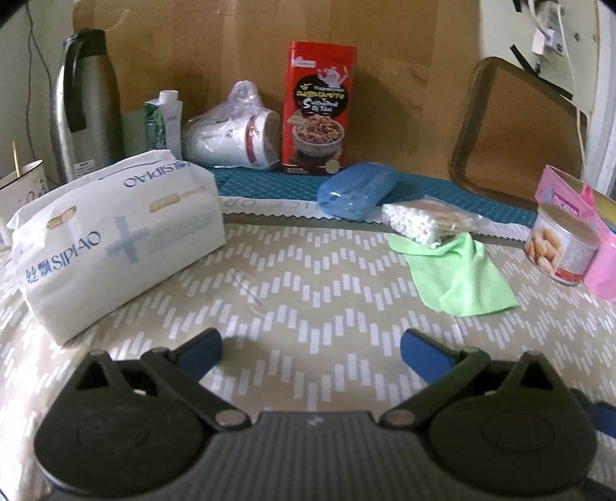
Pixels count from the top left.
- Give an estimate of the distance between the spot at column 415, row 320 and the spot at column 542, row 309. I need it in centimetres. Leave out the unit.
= 11.9
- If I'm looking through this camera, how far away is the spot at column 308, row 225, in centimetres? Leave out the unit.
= 24.2
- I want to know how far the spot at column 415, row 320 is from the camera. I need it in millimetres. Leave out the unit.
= 160
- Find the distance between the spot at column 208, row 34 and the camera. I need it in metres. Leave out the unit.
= 0.322
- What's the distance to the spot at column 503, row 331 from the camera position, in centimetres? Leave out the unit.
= 15.2
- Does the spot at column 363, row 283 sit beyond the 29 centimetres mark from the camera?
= No
